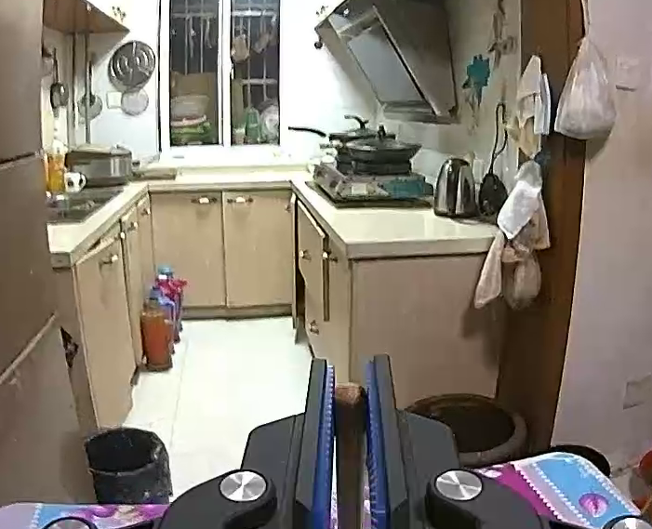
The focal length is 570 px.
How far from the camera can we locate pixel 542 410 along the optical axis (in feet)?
5.389

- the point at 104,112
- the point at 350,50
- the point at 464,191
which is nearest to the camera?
the point at 464,191

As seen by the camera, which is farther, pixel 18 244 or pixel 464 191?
pixel 464 191

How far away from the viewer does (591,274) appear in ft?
4.871

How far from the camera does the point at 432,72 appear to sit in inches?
85.31

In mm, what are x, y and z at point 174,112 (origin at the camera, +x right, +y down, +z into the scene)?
(-950, -932, 3397)

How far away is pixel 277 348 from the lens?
2862 millimetres

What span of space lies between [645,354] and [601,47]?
0.969 meters

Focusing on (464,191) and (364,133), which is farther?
(364,133)

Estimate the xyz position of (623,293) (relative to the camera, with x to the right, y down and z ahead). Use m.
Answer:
(0.876, 0.097, 1.533)

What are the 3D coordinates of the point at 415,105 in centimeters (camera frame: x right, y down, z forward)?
(38.6, -68.6, 239.7)

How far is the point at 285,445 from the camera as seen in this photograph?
9.5 centimetres

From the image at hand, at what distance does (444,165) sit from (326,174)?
26.32 inches

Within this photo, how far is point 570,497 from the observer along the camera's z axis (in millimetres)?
629

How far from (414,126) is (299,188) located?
61.9 centimetres

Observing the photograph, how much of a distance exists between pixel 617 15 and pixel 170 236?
2428 millimetres

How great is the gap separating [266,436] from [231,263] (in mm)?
3085

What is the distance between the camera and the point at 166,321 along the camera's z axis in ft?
8.525

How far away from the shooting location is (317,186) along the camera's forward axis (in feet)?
8.904

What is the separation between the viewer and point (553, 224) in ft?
4.900

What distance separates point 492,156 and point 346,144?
64.1 cm

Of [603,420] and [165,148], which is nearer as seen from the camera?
[603,420]

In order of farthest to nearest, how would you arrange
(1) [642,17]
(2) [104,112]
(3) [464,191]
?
(2) [104,112] > (3) [464,191] > (1) [642,17]
